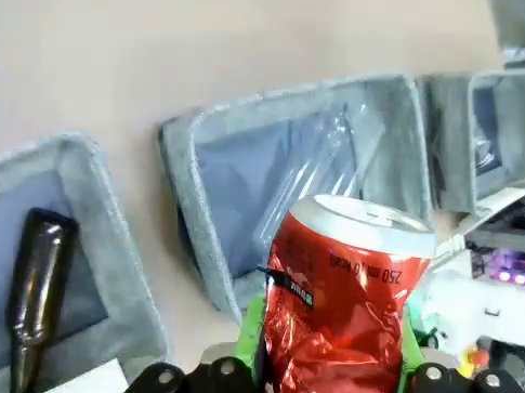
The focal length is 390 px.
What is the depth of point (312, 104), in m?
0.45
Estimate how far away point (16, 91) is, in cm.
29.3
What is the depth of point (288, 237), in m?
0.12
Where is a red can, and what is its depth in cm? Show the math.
Position in the image: (342, 314)
Endpoints: (266, 313), (401, 344)
Size in the image = √((401 − 266)² + (344 − 313)²) = 139 px
Real size ≈ 4.3 cm
Distance from the camera = focal length × real size / size in the image = 390 × 4.3 / 139 = 12.1 cm
